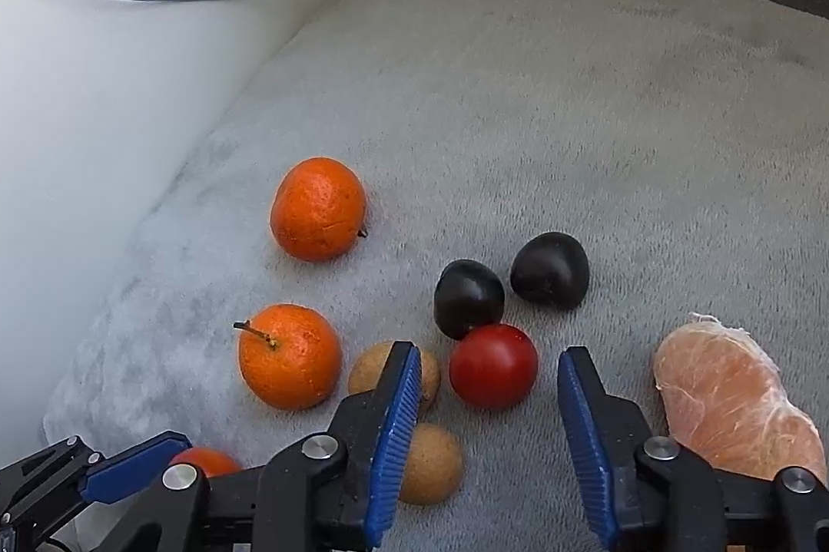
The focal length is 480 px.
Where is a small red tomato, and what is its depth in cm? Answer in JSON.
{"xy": [491, 368], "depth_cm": 12.2}
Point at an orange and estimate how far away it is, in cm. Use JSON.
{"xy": [320, 199], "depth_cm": 16.5}
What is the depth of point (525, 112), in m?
0.18
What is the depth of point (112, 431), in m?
0.18
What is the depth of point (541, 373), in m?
0.13
